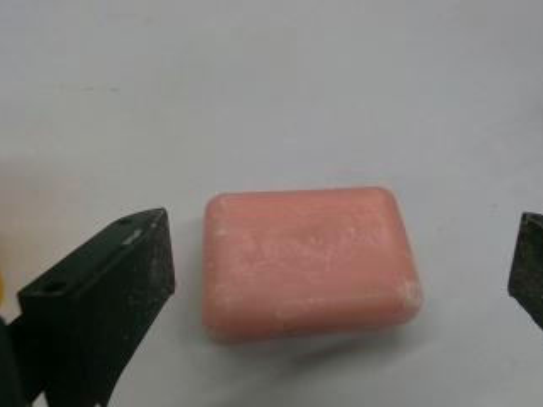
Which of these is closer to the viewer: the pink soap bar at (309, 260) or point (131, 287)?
Point (131, 287).
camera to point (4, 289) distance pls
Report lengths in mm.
About 151mm.
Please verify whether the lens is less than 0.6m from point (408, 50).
Yes.
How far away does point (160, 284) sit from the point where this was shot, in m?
About 0.091m.
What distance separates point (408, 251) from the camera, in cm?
About 12.9cm.
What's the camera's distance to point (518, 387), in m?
About 0.131m.
